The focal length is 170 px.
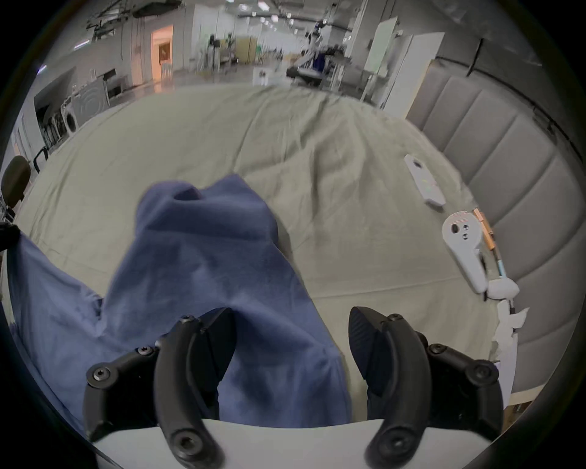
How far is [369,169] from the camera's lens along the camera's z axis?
9.58 inches

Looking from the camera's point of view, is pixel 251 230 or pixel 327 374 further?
pixel 251 230

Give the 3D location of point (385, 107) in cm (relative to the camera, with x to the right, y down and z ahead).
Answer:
(159.3, -219.8, 216.5)

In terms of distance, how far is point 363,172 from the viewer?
9.19 inches

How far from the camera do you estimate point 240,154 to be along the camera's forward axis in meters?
0.21

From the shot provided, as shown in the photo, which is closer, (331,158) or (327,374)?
(327,374)

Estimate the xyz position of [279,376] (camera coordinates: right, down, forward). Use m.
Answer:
(-0.010, 0.102, 0.098)

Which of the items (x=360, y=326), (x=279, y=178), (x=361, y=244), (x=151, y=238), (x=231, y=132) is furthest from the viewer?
(x=231, y=132)

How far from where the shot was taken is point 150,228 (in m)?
0.13

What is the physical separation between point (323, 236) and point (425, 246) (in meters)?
0.14

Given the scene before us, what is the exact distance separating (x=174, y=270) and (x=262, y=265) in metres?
0.08

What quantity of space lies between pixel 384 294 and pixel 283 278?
0.10 m

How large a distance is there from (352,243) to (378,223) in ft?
0.17

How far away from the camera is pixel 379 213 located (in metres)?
0.20

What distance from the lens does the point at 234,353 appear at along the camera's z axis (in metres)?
0.10

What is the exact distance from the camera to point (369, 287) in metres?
0.14

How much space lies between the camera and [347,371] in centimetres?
10.3

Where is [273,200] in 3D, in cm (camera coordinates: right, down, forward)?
(-2.0, -3.5, 17.4)

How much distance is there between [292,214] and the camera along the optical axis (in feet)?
0.56

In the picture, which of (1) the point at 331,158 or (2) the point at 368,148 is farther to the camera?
(2) the point at 368,148

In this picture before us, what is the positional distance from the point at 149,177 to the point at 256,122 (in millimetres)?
204

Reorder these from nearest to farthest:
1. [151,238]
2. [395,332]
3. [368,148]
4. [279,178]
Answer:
[395,332] → [151,238] → [279,178] → [368,148]

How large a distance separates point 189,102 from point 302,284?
1.637 ft
